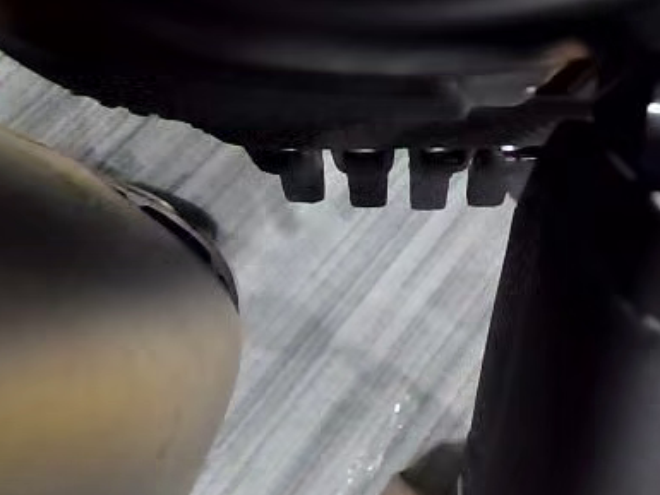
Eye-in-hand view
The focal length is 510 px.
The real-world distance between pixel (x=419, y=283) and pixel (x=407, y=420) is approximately 18.9 cm.
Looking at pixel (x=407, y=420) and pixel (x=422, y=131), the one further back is pixel (x=407, y=420).
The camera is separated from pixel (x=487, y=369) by 7.0 cm.
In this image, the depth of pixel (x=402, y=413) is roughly 68.9 cm.
